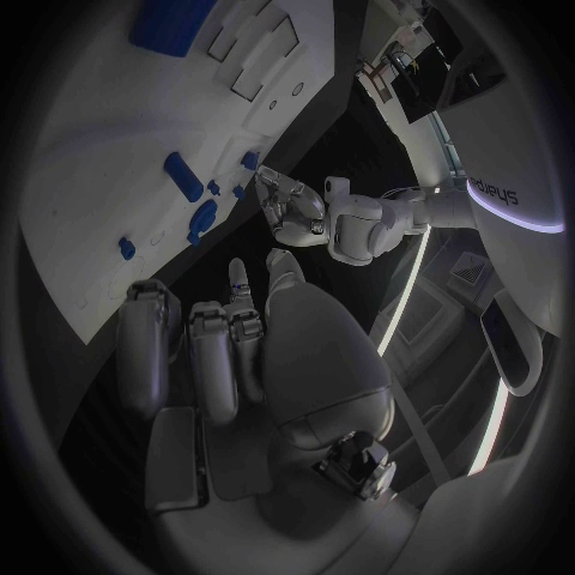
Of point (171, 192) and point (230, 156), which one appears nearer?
point (171, 192)

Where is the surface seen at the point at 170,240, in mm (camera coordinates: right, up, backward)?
(-181, 60, -217)

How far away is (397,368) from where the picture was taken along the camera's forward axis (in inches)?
77.66

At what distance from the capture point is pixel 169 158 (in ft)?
0.323

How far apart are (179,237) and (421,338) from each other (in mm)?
2953

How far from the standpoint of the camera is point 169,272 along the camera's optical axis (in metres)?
0.307

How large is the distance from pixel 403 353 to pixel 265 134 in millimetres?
2780

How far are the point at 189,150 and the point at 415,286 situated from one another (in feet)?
10.170

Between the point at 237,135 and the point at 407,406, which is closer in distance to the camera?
the point at 237,135

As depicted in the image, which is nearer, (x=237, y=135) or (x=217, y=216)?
(x=237, y=135)

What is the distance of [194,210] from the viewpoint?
8.97 inches

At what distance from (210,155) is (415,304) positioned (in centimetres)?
300.0

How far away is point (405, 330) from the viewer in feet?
6.829

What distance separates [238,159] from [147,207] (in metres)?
0.162

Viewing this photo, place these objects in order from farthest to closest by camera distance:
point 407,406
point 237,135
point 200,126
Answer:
point 407,406, point 237,135, point 200,126

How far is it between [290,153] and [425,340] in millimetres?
2791

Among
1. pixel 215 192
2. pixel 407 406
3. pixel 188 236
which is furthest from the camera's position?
pixel 407 406

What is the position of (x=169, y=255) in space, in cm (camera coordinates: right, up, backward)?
(-20.9, 4.6, -25.0)

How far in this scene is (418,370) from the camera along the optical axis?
5.873ft

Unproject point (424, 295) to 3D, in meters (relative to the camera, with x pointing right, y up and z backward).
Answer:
(2.357, -0.114, -2.065)

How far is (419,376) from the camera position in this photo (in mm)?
1751

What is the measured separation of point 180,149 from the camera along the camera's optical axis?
10.3 cm

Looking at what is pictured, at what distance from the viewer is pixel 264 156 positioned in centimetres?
30.4
